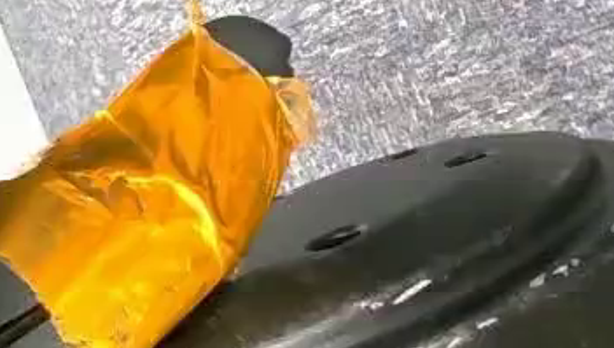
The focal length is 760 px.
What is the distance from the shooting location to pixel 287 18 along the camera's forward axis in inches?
19.18

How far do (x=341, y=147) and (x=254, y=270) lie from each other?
40.5cm

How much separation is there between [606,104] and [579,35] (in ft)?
0.113

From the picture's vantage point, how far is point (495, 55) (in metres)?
0.384

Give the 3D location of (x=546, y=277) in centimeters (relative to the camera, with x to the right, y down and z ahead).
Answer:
(2.2, 1.0, 7.0)

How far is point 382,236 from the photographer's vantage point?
0.081 m

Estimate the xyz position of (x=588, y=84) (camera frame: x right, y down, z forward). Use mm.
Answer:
(134, -43, 352)

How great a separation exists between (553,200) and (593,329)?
0.015 metres

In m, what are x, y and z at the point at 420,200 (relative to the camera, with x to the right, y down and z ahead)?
(0.013, 0.003, 0.088)

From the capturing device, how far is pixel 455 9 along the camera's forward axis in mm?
394

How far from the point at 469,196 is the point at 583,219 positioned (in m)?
0.013

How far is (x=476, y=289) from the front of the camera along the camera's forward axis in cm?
7.0

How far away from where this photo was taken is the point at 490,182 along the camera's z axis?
87 mm

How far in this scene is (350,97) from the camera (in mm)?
469

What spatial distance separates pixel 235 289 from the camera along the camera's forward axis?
0.084m

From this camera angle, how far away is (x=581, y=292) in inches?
2.77
